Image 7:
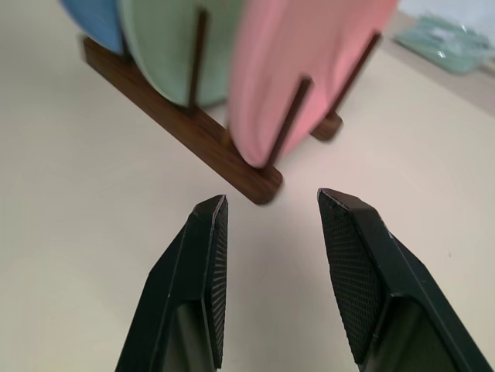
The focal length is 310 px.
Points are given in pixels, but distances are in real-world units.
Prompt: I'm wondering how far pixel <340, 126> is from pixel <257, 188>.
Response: 112 mm

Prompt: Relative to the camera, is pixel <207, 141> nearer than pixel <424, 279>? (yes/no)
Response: no

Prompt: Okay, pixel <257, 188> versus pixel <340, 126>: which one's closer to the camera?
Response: It looks like pixel <257, 188> is nearer.

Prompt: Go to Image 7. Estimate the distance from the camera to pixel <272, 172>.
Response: Roughly 215 mm.

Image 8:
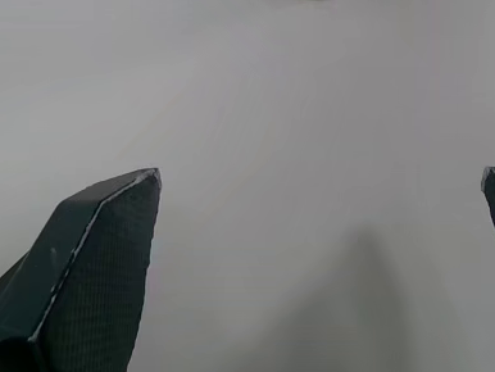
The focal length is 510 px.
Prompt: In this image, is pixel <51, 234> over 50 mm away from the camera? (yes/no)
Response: yes

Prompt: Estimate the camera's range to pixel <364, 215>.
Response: Roughly 130 mm from the viewpoint.

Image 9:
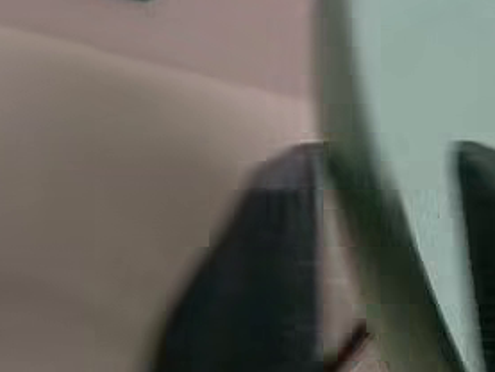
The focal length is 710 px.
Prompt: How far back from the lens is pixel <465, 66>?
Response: Depth: 176 mm.

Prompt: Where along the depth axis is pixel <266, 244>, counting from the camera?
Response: Maybe 74 mm.

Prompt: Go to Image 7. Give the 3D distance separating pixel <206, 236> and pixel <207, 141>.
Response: The distance is about 161 mm.

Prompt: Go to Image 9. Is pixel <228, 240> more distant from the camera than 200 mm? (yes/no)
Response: no

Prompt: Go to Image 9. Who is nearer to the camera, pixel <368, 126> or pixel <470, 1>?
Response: Pixel <368, 126>.

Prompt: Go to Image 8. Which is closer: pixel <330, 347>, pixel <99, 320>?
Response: Pixel <99, 320>, I think.

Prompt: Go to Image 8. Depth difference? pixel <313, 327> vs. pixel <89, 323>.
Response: 46 mm.

